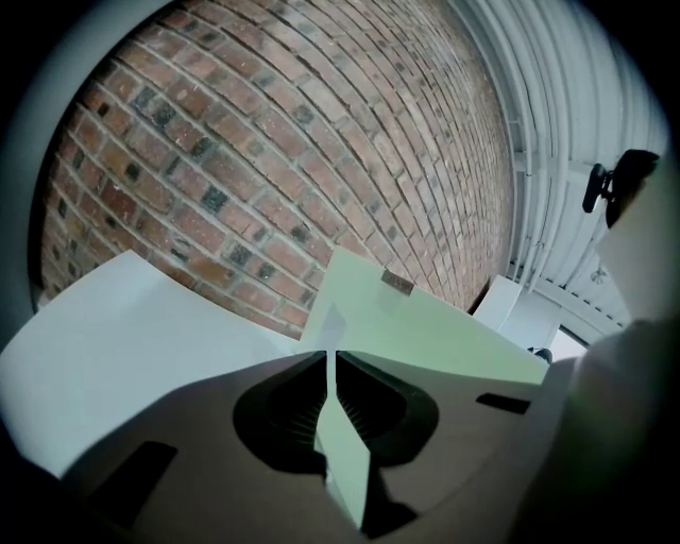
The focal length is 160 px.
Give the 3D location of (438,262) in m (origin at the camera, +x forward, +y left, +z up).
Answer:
(0.625, -0.434, 0.033)

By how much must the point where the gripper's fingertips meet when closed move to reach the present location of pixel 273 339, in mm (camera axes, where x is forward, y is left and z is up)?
(234, 159, -109)

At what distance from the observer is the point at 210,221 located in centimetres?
24.5

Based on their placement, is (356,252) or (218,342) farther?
(356,252)

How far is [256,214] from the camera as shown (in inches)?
10.98

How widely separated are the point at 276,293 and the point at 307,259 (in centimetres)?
11.0

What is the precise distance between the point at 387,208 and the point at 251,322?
0.445m

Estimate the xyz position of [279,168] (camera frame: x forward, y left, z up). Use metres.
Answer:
(0.263, 0.110, 0.194)

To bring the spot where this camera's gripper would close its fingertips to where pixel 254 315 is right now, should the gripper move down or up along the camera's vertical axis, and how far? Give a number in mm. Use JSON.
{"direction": "down", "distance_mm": 55}

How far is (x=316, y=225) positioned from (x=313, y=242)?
3.9 centimetres

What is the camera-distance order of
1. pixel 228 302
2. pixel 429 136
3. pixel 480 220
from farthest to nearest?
pixel 480 220, pixel 429 136, pixel 228 302

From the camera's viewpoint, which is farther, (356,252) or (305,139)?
(356,252)

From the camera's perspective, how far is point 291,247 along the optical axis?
33.6 centimetres

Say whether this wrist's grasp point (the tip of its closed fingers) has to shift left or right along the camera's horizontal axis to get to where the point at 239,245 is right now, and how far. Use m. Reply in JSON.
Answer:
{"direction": "left", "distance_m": 0.203}

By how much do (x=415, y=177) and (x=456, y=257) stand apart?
0.512 m

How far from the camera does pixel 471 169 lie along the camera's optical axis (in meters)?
0.505

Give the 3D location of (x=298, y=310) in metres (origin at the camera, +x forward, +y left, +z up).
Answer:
(0.408, 0.106, -0.107)

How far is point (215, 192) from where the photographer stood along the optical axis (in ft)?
0.753

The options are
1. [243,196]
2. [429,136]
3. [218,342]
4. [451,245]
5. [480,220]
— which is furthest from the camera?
[480,220]

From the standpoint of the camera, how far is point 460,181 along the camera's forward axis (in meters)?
0.498

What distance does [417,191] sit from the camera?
1.392ft

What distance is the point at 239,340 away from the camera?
268mm

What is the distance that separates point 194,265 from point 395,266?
537mm

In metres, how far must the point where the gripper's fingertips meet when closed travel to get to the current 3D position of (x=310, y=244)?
0.276

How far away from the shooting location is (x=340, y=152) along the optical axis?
0.295 meters

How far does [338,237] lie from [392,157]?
254 mm

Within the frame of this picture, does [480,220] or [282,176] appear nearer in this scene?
[282,176]
